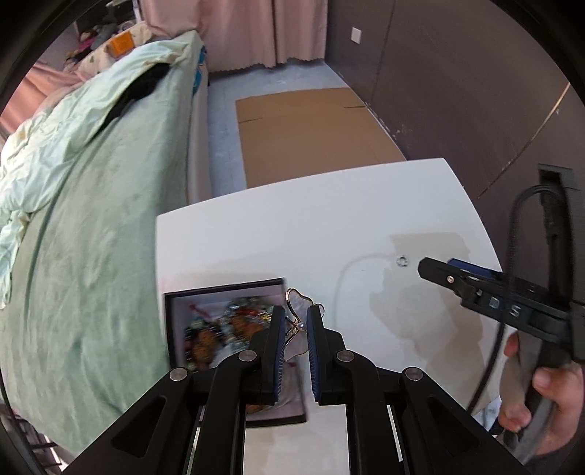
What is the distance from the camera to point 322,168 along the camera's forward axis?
32.12 inches

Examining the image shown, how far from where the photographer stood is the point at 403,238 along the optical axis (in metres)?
0.24

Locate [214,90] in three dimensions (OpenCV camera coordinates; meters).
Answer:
(-0.492, -1.010, 1.060)

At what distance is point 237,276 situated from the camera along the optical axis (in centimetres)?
22.7

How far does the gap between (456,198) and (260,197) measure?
273mm

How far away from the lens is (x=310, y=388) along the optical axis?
0.615ft

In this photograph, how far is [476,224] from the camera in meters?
0.24

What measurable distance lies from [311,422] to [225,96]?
1.44 metres

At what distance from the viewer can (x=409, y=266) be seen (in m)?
0.23

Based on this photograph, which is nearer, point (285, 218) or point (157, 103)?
point (285, 218)

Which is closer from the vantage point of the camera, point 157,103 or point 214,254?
point 214,254

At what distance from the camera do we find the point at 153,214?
267 mm

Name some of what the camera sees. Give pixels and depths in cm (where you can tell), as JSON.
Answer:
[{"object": "white table", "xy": [329, 227], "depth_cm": 24.5}, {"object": "dark wall", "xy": [475, 110]}, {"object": "black jewelry box", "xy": [223, 289], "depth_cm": 17.3}, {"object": "gold wire earring", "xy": [301, 325]}, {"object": "green duvet", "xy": [91, 219]}, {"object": "small silver open ring", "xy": [403, 260]}]

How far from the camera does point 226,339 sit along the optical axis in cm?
17.3

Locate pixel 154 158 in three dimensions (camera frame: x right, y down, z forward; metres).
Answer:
(-0.240, -0.165, 0.308)

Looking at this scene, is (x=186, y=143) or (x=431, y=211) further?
(x=186, y=143)

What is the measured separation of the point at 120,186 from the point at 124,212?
0.207 feet

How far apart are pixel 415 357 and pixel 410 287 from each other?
7.7 centimetres
